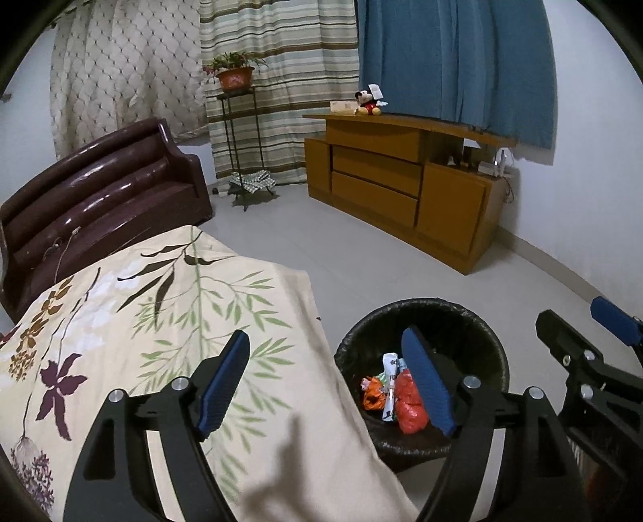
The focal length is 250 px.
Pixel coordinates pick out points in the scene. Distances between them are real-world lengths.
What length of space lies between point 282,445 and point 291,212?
5.648 ft

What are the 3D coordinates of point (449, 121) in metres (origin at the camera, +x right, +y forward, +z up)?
(0.782, 1.200, 0.939)

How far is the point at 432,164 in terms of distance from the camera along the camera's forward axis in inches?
38.99

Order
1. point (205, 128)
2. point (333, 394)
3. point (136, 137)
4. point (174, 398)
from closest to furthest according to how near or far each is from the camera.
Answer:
point (174, 398), point (333, 394), point (136, 137), point (205, 128)

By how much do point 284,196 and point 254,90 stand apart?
95.3 centimetres

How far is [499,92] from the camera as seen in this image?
0.85 meters

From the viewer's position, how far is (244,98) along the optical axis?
5.095 ft

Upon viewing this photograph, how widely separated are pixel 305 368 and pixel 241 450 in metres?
0.08

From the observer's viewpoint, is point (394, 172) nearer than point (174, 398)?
No

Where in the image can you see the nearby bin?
[422,321]

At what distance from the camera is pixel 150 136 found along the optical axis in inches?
59.40

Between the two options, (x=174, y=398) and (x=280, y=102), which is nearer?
(x=174, y=398)

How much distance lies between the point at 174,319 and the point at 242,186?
178.0 centimetres

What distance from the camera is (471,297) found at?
1.00 metres

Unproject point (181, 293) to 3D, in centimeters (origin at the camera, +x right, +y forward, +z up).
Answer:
(-17.3, 26.0, -2.8)

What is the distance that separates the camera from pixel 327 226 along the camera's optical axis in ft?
5.13

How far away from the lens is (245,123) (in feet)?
5.59

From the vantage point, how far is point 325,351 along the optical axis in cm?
23.2
